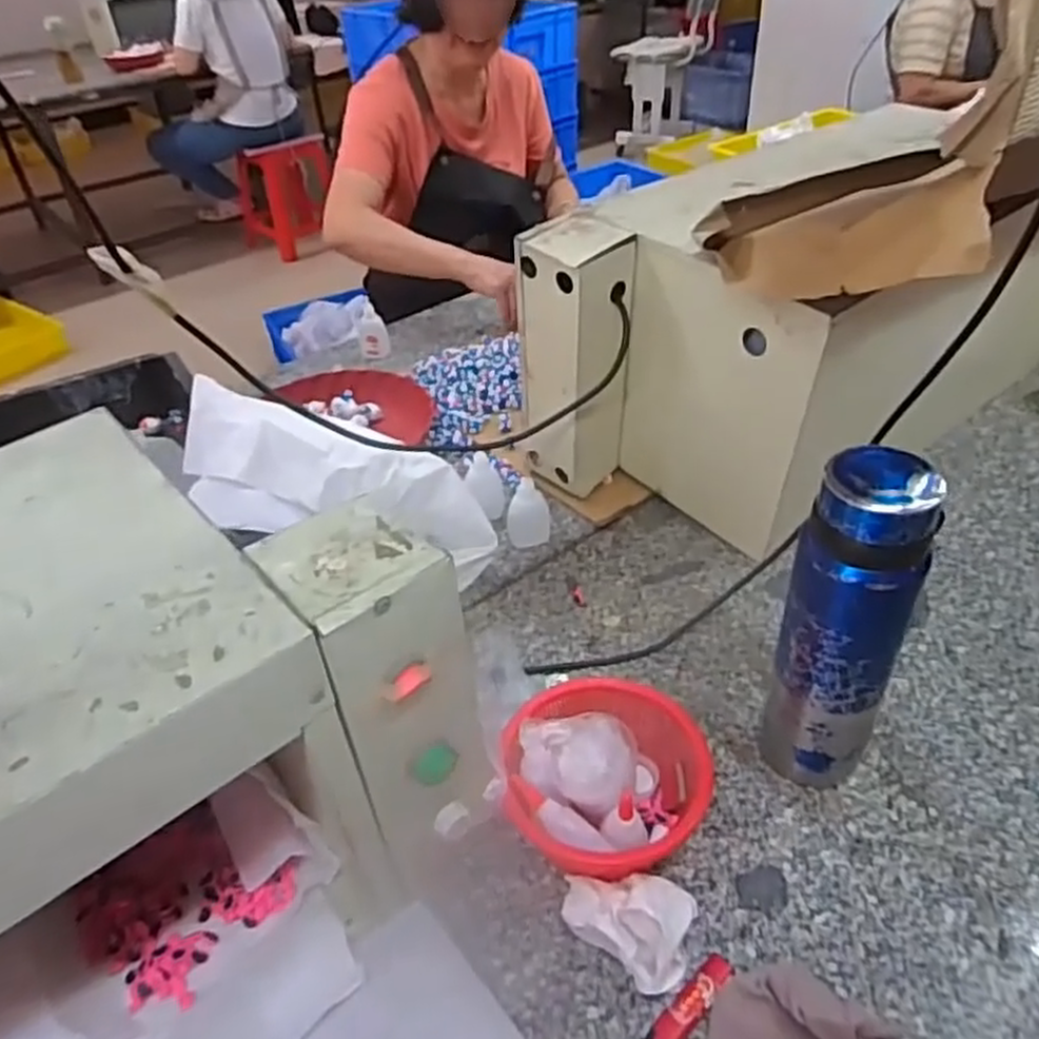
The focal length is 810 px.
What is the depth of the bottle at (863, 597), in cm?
56.1
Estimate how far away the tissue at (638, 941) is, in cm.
53.0
